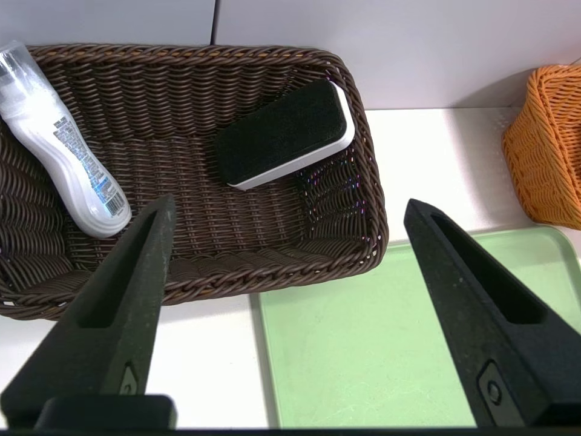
**Question:** From where this photo was taken, how far away is pixel x=63, y=131?
[a] 272 millimeters [b] 142 millimeters
**Answer:** [a] 272 millimeters

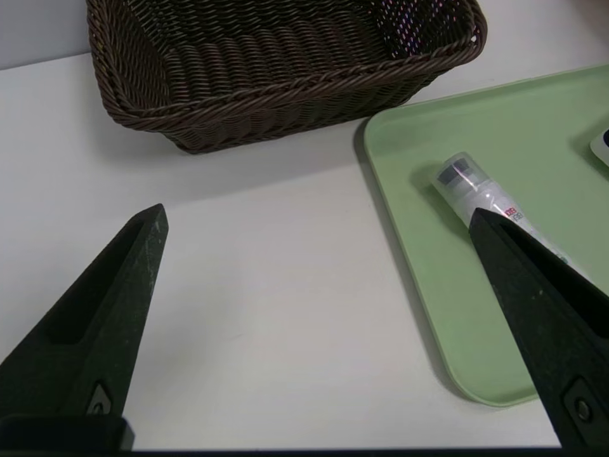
**Question:** From where this photo was taken, how far away is pixel x=593, y=261?
[a] 346 millimeters [b] 77 millimeters [c] 163 millimeters [d] 735 millimeters
**Answer:** [a] 346 millimeters

